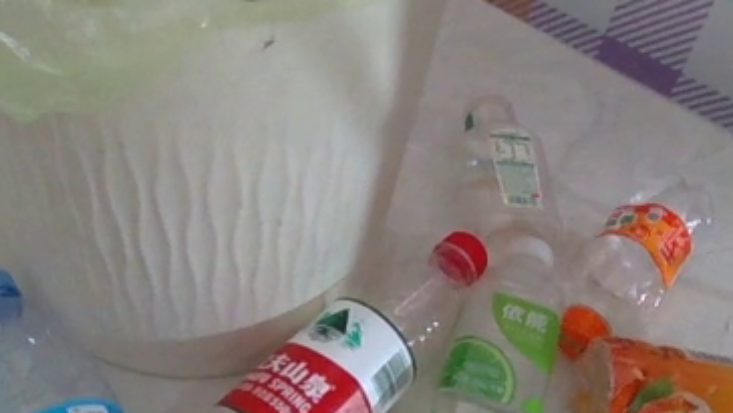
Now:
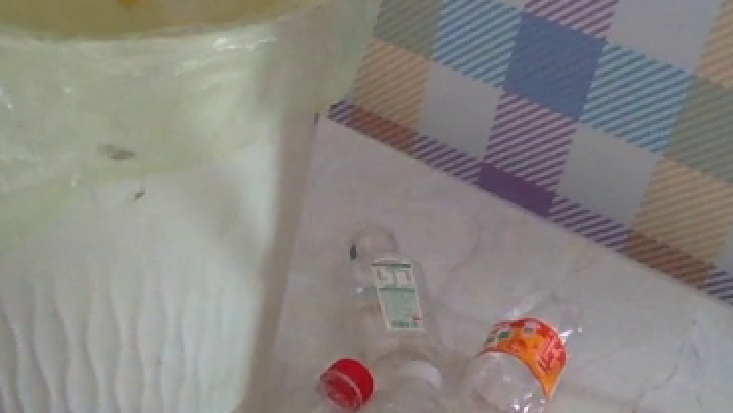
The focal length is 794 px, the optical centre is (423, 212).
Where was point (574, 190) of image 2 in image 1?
[703, 70]
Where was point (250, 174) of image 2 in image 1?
[384, 26]
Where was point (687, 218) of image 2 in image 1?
out of view
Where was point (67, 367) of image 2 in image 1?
[188, 221]
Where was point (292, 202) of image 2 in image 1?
[422, 61]
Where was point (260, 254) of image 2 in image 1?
[386, 116]
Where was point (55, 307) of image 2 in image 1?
[178, 158]
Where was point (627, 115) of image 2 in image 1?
out of view
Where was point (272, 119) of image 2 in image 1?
out of view
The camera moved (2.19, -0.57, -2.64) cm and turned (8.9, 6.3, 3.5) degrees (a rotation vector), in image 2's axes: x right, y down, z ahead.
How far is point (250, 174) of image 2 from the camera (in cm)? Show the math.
Same point in image 1: (384, 26)
Lens distortion: small
With the camera's turn undone = (384, 26) rotated by (-8.9, -6.3, -3.5) degrees = (290, 156)
Disparity in x = 290 - 250 = 40 px
Pixels from centre = 290 - 423 = -133 px
Depth = (focal length · move right - pixels from centre · move ahead) / disparity = (794 · 2.19 - (-133) · (-2.64)) / 40 = (1738.86 - 351.12) / 40 = 1387.74 / 40 = 34.7 cm
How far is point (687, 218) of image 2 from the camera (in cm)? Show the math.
Same point in image 1: out of view, so can't triangulate
Depth by eye ≈ 78.7 cm
